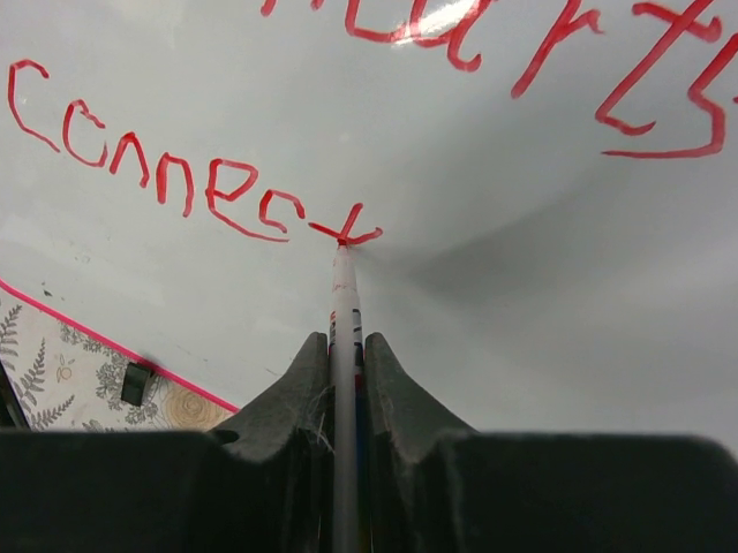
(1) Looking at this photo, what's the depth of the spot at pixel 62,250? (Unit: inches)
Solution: 10 in
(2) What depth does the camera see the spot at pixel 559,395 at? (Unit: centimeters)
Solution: 20 cm
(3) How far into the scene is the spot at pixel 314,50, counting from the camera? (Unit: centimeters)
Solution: 15 cm
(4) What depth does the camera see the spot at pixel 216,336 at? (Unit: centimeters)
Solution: 26 cm
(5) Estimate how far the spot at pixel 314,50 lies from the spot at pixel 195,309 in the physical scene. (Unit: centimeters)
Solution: 15 cm
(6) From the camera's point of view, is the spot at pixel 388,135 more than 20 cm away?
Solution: Nope
